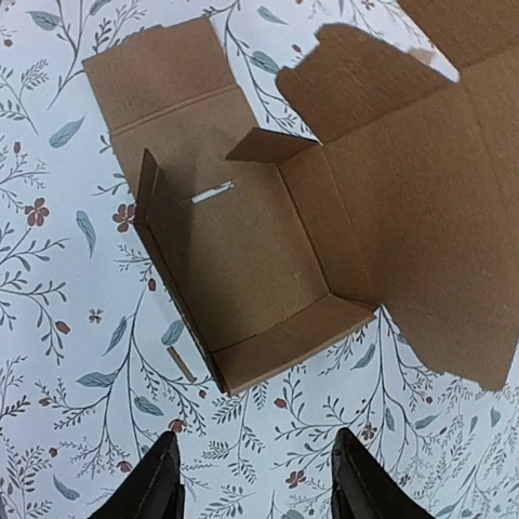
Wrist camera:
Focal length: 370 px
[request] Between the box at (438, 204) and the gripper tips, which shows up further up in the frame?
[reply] The box at (438, 204) is further up in the frame.
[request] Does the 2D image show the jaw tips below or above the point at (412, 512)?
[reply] The jaw tips appear above the point at (412, 512) in the 2D image.
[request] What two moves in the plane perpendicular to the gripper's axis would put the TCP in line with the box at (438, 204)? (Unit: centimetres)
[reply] It's 7.6 cm right and 4.9 cm up in the gripper's frame.
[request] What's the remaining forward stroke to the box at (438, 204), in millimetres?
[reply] Estimated 70 mm.
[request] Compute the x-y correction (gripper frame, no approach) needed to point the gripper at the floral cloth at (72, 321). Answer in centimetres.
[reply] You'd move 12.2 cm left and 4.8 cm down.
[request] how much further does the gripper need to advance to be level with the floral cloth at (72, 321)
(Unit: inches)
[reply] Approx. 5.0 in.
